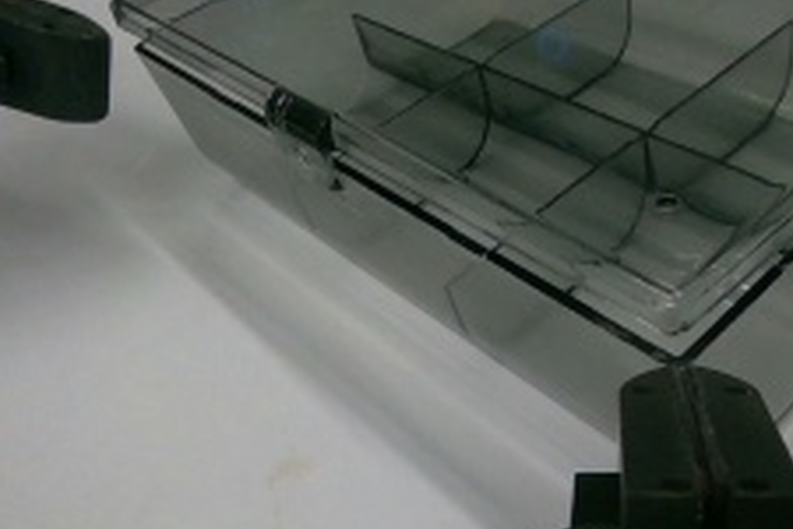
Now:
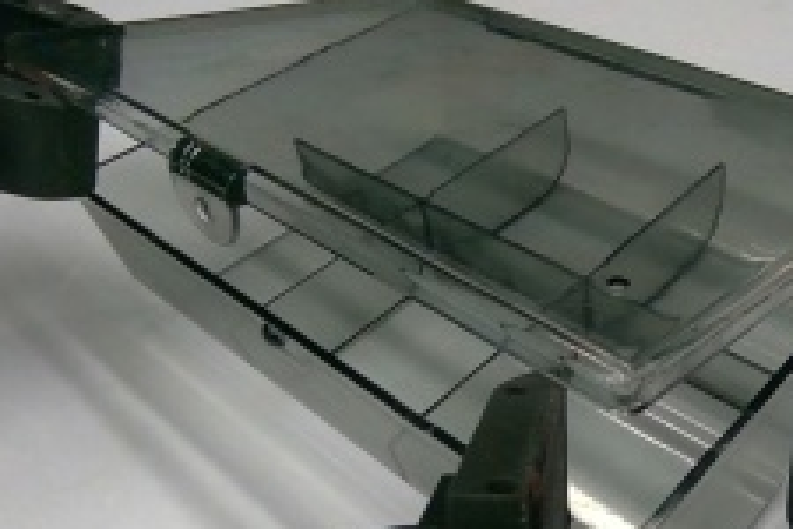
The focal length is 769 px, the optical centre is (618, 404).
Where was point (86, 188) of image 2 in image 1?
moved
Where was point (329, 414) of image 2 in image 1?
[388, 271]
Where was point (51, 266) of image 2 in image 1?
[122, 149]
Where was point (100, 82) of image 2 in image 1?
moved
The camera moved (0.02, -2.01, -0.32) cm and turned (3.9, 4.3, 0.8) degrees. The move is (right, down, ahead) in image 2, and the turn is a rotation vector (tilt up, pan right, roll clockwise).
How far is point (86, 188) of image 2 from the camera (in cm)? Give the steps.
Match in image 1: it moved, so can't triangulate
Depth by eye ≈ 16.9 cm
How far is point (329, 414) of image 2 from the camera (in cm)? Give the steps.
Match in image 1: (388, 271)
Lens distortion: small
Without the rotation = (388, 271) rotated by (-3.9, -4.3, -0.8) degrees = (325, 325)
Parallax in y = 325 - 414 = -89 px
Pixels from centre = 325 - 404 = -79 px
Depth = (focal length · move down - pixels from centre · move ahead) / parallax = (769 · (-2.01) - (-79) · (-0.32)) / (-89) = (-1545.69 - 25.28) / (-89) = -1570.97 / (-89) = 17.7 cm
